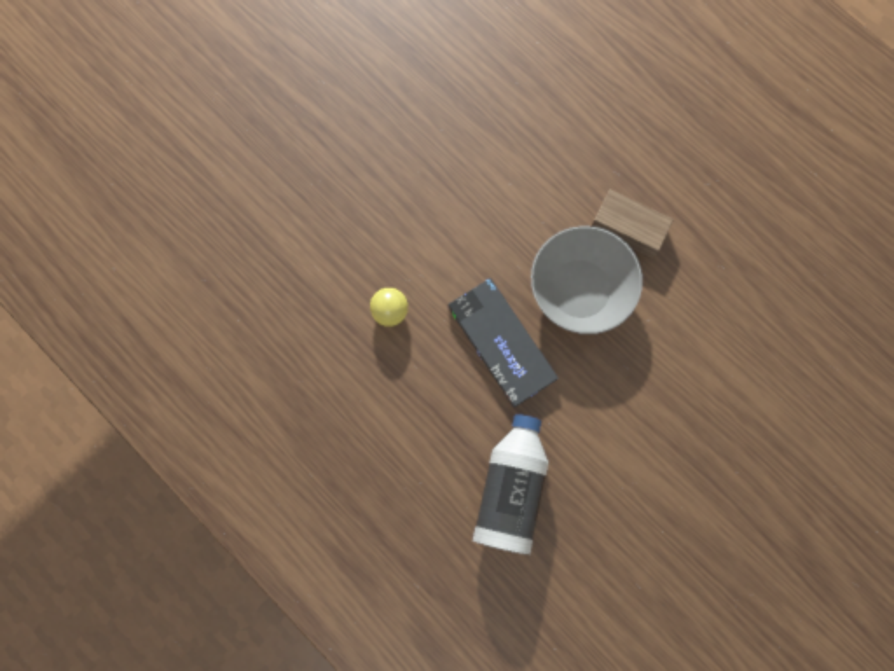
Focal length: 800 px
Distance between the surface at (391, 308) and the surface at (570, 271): 21.5 centimeters
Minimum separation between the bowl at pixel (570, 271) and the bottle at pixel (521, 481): 10.4 centimeters
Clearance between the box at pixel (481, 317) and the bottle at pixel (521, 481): 1.3 centimeters
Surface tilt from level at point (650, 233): 1 deg
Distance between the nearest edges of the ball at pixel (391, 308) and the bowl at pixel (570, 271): 14.1 centimeters
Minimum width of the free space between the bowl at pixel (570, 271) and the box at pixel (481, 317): 2.9 centimeters
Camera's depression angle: 78 deg
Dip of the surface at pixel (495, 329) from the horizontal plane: 0 deg
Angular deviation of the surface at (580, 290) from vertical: 90 deg
